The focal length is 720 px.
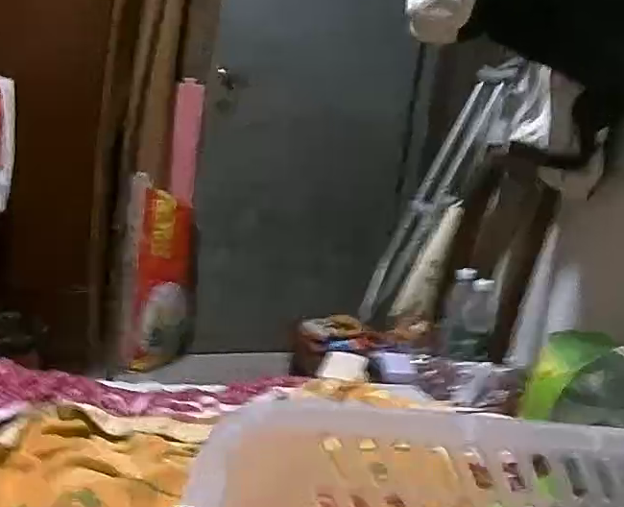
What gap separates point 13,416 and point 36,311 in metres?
1.27

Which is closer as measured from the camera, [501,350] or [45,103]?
[501,350]

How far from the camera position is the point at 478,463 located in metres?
0.31

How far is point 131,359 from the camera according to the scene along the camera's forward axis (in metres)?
2.38

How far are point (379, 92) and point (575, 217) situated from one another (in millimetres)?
1274

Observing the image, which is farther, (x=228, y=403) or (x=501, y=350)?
(x=501, y=350)

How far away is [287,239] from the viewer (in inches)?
101.28

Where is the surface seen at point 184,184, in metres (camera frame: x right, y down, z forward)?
(-0.452, -0.246, 2.503)

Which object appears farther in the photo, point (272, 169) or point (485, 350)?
point (272, 169)

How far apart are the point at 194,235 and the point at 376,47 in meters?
0.92

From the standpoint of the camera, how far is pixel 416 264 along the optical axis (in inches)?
69.77

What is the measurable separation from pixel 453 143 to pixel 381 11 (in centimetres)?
87.9

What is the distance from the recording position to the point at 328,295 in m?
2.63

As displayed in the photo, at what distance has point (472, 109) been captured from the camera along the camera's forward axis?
1.76 metres

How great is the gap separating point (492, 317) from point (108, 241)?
1.36 meters

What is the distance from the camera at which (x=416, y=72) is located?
254.6 cm

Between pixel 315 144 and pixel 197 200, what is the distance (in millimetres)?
456

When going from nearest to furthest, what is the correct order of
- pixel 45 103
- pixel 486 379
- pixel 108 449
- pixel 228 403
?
pixel 108 449 → pixel 228 403 → pixel 486 379 → pixel 45 103

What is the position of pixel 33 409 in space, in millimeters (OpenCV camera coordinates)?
(-423, 216, 997)

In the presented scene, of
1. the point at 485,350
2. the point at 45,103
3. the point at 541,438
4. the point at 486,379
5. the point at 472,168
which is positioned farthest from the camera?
the point at 45,103

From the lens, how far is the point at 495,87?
1685mm

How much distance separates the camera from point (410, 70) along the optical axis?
2.54 meters

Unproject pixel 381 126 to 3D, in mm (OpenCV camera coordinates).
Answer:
(242, -462, 2566)
